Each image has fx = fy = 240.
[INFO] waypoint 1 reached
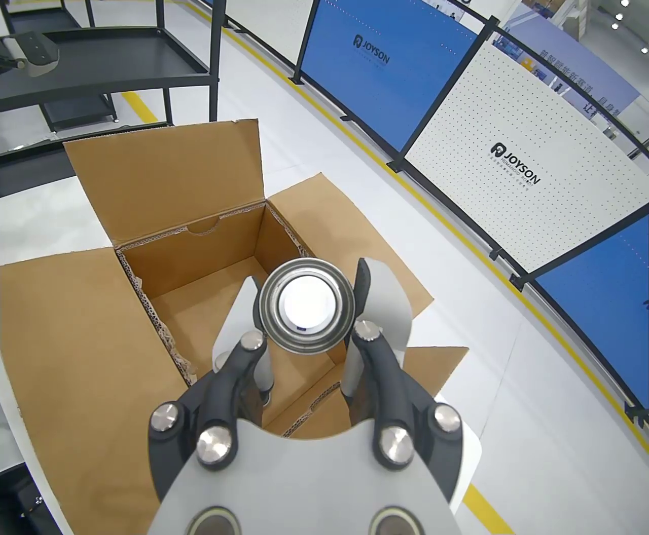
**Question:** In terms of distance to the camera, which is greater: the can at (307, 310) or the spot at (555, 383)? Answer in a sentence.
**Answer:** It's the spot at (555, 383).

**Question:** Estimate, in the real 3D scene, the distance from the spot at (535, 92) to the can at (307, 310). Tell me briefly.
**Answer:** About 231 cm.

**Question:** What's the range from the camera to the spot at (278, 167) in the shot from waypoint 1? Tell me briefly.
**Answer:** About 166 cm from the camera.

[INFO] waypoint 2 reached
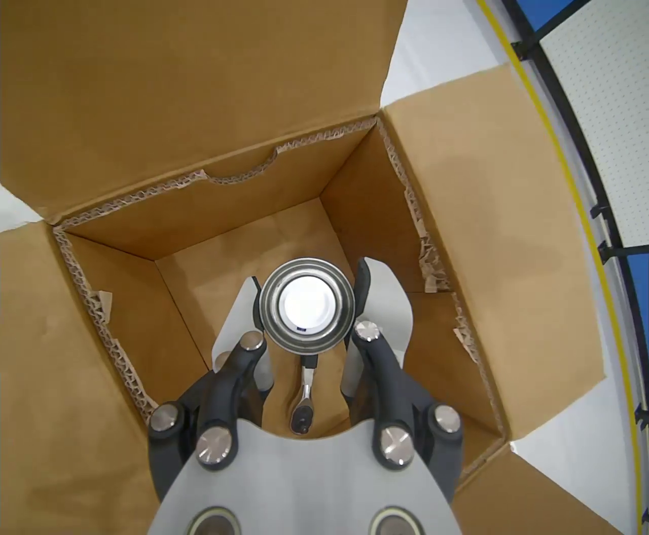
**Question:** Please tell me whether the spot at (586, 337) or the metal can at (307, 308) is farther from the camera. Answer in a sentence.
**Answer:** The spot at (586, 337) is further away.

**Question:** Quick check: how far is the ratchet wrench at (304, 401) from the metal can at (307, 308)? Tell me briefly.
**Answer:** 24 cm or so.

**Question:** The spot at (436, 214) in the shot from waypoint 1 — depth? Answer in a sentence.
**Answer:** That's 210 cm.

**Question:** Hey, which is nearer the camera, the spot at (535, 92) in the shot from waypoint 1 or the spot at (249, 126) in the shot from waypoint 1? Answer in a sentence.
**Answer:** It looks like the spot at (249, 126) in the shot from waypoint 1 is nearer.

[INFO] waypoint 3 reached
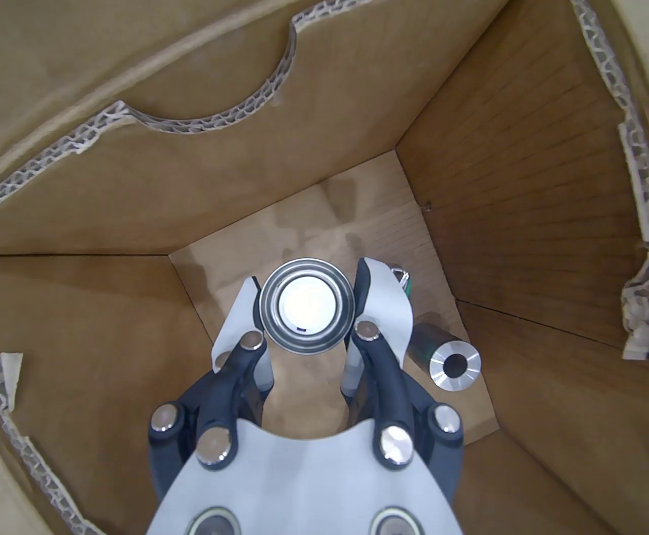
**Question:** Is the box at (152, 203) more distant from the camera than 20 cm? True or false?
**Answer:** False

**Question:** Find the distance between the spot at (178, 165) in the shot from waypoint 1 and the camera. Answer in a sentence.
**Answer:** It's about 30 cm away.

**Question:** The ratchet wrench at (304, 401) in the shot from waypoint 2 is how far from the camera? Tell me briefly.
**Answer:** 29 cm, roughly.

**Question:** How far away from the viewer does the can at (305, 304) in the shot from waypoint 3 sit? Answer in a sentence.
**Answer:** It's about 10 cm away.

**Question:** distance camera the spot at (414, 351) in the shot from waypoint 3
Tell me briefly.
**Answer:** About 20 cm.

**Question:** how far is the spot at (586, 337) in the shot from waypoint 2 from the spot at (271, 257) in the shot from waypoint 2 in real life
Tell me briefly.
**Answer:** 33 cm

